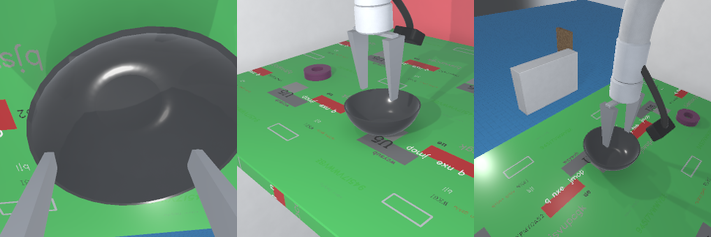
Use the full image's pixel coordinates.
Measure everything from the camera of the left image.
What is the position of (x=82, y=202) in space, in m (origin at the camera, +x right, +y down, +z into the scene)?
(-0.047, 0.107, 0.249)

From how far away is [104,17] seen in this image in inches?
4.97

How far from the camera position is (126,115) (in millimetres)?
171

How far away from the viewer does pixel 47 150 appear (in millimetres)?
137

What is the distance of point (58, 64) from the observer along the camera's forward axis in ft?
0.30

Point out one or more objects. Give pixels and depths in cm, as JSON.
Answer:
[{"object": "bowl", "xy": [140, 114], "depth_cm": 17.2}]

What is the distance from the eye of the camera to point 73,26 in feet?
0.42

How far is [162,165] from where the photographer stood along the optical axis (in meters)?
0.18

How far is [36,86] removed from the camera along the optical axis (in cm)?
15.0

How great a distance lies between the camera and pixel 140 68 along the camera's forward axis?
146 millimetres
